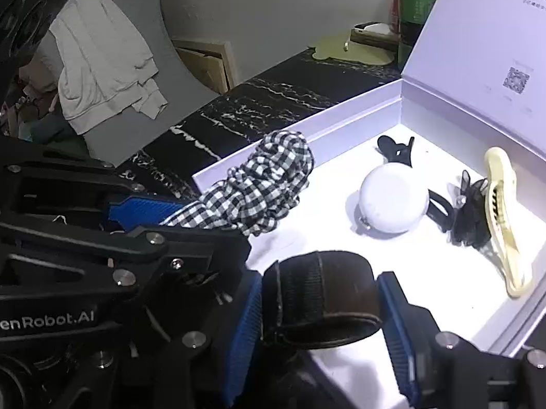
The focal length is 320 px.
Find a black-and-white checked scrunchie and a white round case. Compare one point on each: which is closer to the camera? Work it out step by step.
Black-and-white checked scrunchie: pixel (264, 182), depth ≈ 13.9 cm
White round case: pixel (393, 199), depth ≈ 21.9 cm
Comparison: 13.9 < 21.9
Closer to the camera: black-and-white checked scrunchie
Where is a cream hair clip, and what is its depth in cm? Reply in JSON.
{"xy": [507, 220], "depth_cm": 20.0}
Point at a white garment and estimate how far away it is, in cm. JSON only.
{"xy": [101, 60], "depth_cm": 70.0}
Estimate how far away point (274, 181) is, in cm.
14.0
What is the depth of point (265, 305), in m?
0.105
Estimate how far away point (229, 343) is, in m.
0.077
